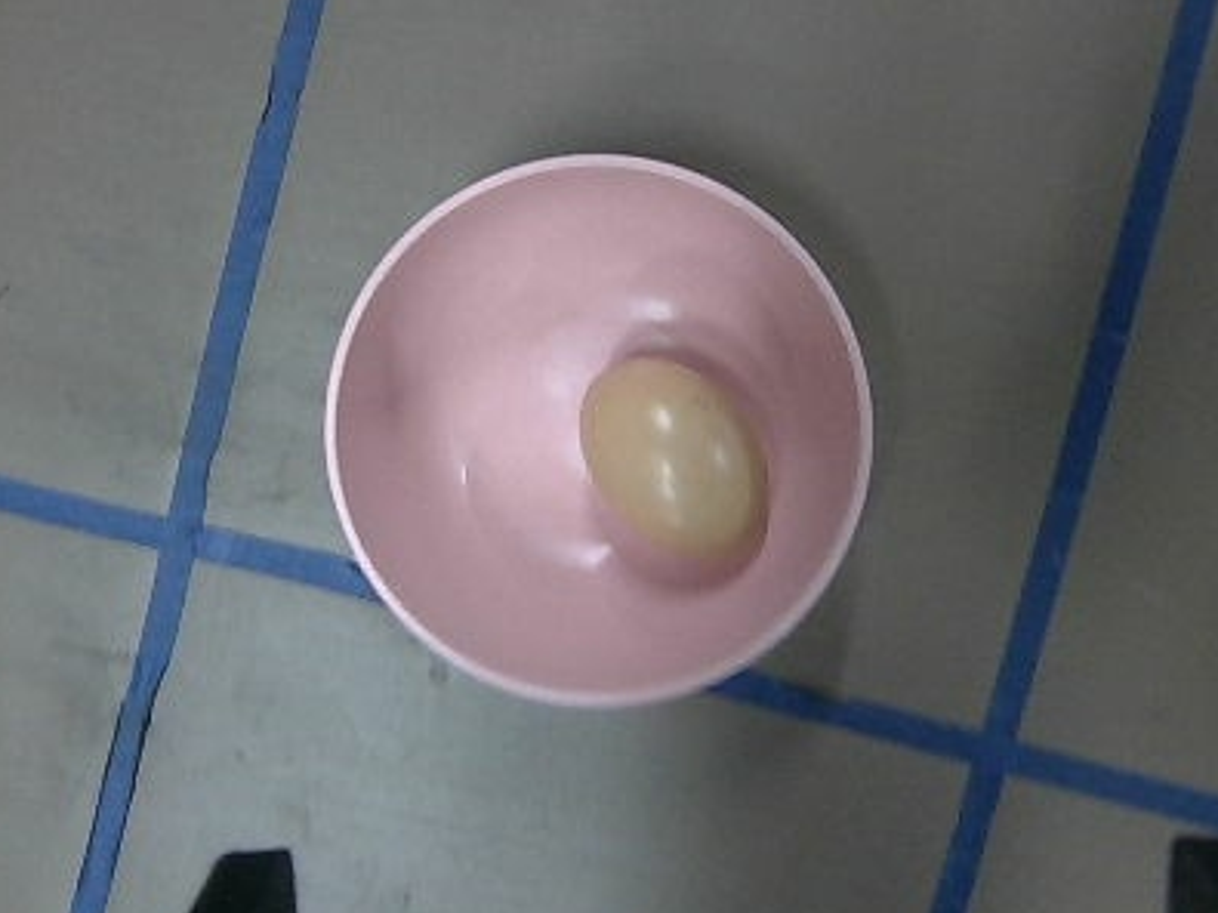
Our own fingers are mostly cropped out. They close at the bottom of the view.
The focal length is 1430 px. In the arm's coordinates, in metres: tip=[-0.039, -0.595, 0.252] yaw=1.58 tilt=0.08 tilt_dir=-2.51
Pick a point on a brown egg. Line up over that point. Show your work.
Brown egg: at (673, 451)
Where the gripper would land: (694, 551)
Offset right in the picture ~ -0.006 m
Offset up in the picture ~ 0.026 m
Picture right, in the arm's axes = (cos(yaw), sin(yaw)) = (cos(1.58), sin(1.58)) = (-0.009, 1.000)
Picture up, in the arm's axes = (-sin(yaw), cos(yaw)) = (-1.000, -0.009)
Move = offset right * picture right + offset up * picture up = -0.006 * (-0.009, 1.000) + 0.026 * (-1.000, -0.009) = (-0.026, -0.006) m
Target = tip + move = (-0.039, -0.595) + (-0.026, -0.006) = (-0.065, -0.601) m
Distance to move = sqrt((-0.026)**2 + (-0.006)**2) = 0.027 m
Lined up already (within 0.02 m)? 0.027 >= 0.02, so no
